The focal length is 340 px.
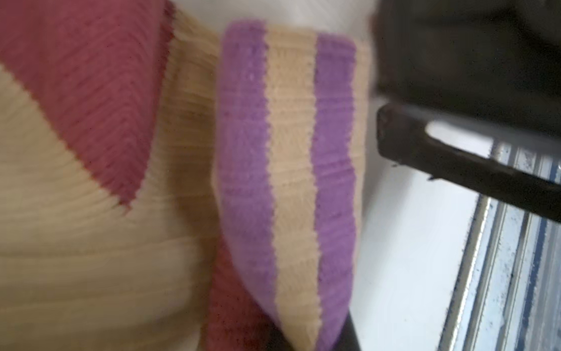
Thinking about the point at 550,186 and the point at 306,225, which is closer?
the point at 306,225

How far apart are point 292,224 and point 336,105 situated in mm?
24

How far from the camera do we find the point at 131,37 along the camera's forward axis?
0.225 ft

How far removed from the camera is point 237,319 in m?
0.085

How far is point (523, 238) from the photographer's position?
19.6 centimetres

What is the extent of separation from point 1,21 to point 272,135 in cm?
5.2

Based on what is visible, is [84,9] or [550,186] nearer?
[84,9]

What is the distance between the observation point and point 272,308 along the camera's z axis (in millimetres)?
73

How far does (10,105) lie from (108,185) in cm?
2.1

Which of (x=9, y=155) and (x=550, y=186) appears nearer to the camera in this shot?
(x=9, y=155)

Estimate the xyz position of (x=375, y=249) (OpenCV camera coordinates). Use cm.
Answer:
(3.9, 2.7, 13.9)

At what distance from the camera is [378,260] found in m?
0.140

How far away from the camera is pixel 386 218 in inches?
5.56

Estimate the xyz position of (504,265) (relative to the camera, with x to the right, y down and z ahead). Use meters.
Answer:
(0.126, 0.046, 0.186)

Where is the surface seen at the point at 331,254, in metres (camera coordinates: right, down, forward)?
(0.011, 0.015, 0.074)

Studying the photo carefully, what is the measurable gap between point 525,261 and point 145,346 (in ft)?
0.677

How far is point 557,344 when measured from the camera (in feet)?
0.706

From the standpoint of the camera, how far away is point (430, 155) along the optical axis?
10.1cm

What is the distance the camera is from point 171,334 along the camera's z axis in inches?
3.99

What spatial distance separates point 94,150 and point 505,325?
215 millimetres
